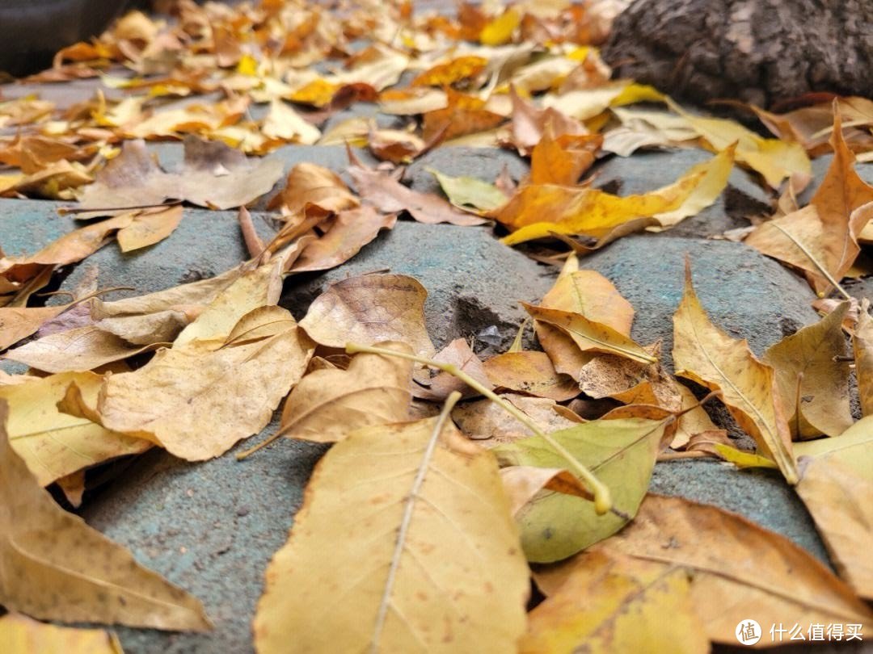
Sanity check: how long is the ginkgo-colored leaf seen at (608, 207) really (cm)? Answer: That's around 8 cm.
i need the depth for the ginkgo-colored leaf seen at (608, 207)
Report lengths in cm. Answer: 40 cm or so.
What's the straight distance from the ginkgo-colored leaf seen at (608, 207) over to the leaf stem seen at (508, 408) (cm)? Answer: That's roughly 15 cm.
